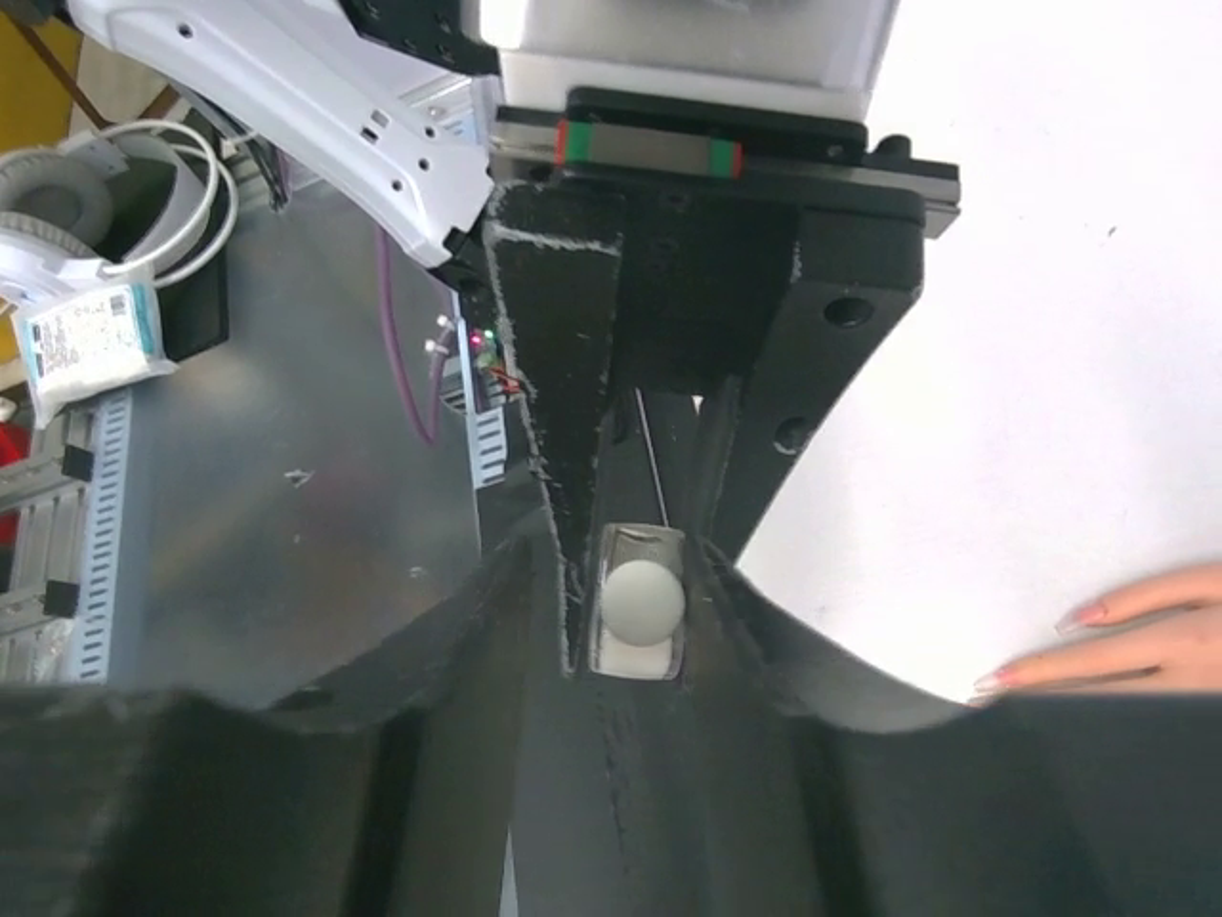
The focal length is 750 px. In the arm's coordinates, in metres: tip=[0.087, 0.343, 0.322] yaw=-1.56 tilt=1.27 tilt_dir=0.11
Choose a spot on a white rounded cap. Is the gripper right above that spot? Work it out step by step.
White rounded cap: at (642, 593)
Where the gripper would land: (625, 570)
Gap right in the image: about 0.003 m
Gap up in the image: about -0.005 m
Image right, in the arm's axes = (cos(yaw), sin(yaw)) = (cos(-1.56), sin(-1.56)) = (0.011, -1.000)
Image up, in the arm's axes = (-sin(yaw), cos(yaw)) = (1.000, 0.011)
Move = gap right * image right + gap up * image up = 0.003 * (0.011, -1.000) + (-0.005) * (1.000, 0.011) = (-0.005, -0.003) m
Goal = tip + move = (0.087, 0.343) + (-0.005, -0.003) = (0.082, 0.340) m
Length of the move = sqrt((-0.005)^2 + (-0.003)^2) = 0.006 m
Lined up (within 0.02 m)? 0.006 < 0.02, so yes
